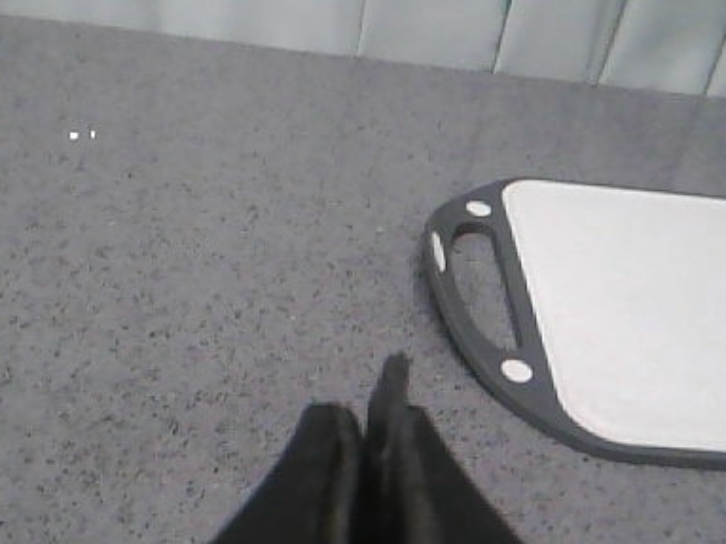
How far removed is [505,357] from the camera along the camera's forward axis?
1.514 ft

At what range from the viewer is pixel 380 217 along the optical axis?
56.3 centimetres

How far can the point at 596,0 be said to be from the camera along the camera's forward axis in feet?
2.391

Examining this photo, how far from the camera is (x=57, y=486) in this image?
1.233 ft

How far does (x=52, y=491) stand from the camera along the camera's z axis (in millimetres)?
373

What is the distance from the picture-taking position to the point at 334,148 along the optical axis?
0.624m

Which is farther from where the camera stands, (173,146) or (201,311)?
(173,146)

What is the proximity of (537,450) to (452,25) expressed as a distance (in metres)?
0.418

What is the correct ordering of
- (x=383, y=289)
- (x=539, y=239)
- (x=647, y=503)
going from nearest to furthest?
(x=647, y=503) → (x=383, y=289) → (x=539, y=239)

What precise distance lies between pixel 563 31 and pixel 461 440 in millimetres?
435

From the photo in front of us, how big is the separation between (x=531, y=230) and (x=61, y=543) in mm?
327

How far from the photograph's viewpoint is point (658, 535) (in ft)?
1.294

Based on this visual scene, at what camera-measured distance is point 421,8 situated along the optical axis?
726mm

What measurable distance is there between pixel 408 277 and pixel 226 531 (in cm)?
43.1

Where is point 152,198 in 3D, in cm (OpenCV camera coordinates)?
(-12.3, -4.3, 54.7)

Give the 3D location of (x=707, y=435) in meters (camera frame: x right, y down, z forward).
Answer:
(0.162, 0.076, 0.437)

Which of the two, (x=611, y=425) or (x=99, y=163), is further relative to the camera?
(x=99, y=163)

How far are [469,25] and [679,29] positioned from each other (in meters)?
0.175

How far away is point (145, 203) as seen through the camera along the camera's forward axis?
0.541 metres

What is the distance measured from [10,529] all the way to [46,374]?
0.084 m

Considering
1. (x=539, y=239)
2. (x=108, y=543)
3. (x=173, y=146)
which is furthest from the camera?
(x=173, y=146)

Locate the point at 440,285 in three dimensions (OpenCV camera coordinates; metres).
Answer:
(0.040, 0.007, 0.479)

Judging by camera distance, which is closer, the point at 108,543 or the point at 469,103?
the point at 108,543
